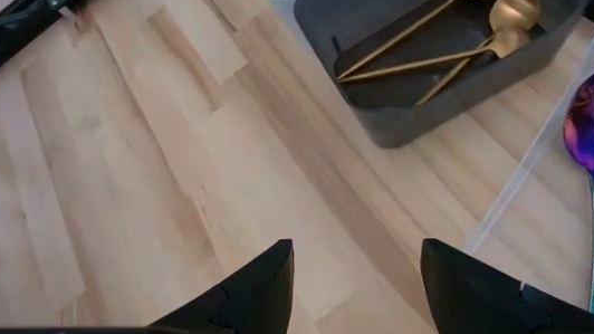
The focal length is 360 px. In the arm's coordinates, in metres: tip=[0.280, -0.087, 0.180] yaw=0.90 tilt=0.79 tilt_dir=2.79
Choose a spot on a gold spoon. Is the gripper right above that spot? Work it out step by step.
Gold spoon: pixel (516, 9)
Where the gripper would land: (415, 302)
Gap right in the picture: about 0.108 m
Gap up in the picture: about 0.243 m
Picture right, in the arm's axes = (cos(yaw), sin(yaw)) = (cos(0.90), sin(0.90)) = (0.622, 0.783)
Picture up, in the arm's axes = (-sin(yaw), cos(yaw)) = (-0.783, 0.622)
Move = gap right * picture right + gap up * picture up = 0.108 * (0.622, 0.783) + 0.243 * (-0.783, 0.622) = (-0.123, 0.236) m
New position = tip + move = (0.280, -0.087) + (-0.123, 0.236) = (0.157, 0.149) m
Distance to move = sqrt((-0.123)^2 + 0.236^2) = 0.266 m
Lined up (within 0.02 m)? 0.266 >= 0.02, so no
